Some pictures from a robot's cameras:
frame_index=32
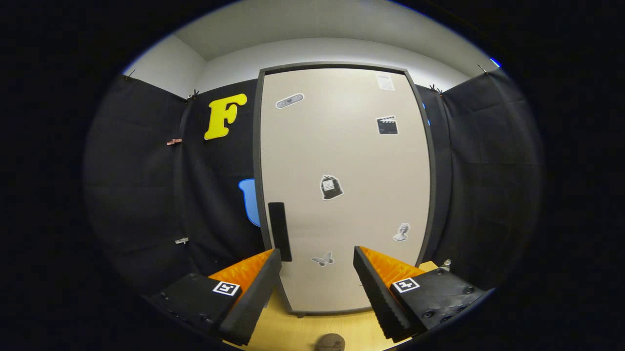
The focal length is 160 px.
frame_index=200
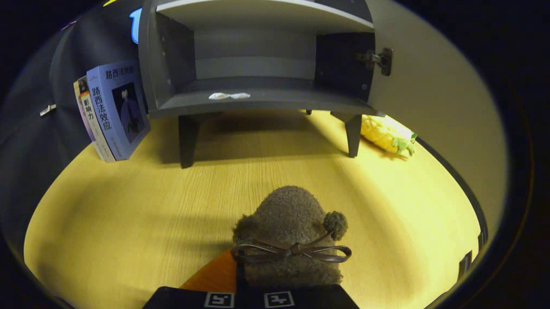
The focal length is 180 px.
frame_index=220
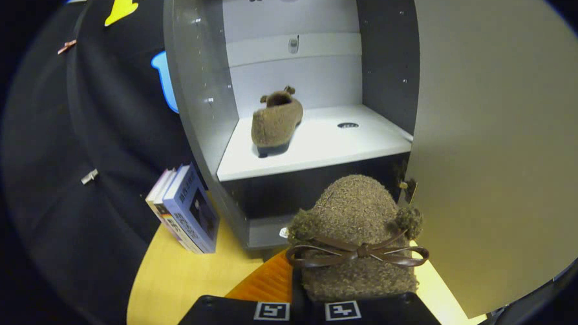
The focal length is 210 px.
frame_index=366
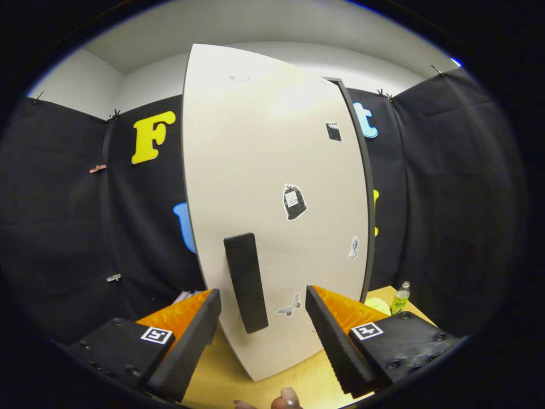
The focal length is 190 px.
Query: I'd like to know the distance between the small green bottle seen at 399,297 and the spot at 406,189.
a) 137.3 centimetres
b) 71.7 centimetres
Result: b) 71.7 centimetres
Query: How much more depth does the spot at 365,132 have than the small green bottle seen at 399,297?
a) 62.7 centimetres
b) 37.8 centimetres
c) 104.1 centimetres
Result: b) 37.8 centimetres
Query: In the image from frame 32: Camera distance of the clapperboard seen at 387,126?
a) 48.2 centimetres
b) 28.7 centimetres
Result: b) 28.7 centimetres
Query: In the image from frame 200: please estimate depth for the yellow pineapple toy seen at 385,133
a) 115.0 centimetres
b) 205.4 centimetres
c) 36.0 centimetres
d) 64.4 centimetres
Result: c) 36.0 centimetres
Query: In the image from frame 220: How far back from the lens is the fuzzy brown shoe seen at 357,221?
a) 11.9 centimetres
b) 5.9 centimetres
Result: a) 11.9 centimetres
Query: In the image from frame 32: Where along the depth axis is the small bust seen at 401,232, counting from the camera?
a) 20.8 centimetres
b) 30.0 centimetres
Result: b) 30.0 centimetres
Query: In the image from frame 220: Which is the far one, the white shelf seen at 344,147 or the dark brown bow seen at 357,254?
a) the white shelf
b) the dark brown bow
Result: a) the white shelf
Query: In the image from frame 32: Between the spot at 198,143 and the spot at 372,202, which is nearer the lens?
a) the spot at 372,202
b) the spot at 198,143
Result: a) the spot at 372,202
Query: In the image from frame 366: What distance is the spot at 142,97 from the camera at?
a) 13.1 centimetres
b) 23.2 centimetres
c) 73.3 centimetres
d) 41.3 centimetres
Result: c) 73.3 centimetres
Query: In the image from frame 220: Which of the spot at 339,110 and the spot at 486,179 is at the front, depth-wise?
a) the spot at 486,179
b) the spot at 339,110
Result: a) the spot at 486,179
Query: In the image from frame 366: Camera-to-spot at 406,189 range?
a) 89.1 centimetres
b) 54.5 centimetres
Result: a) 89.1 centimetres
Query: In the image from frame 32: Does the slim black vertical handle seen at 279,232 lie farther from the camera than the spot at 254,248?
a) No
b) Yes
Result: a) No
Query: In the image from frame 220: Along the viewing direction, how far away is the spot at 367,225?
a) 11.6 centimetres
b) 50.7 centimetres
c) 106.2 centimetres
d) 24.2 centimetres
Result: a) 11.6 centimetres
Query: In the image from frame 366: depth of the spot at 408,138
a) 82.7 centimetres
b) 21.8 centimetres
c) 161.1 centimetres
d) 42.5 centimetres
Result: a) 82.7 centimetres
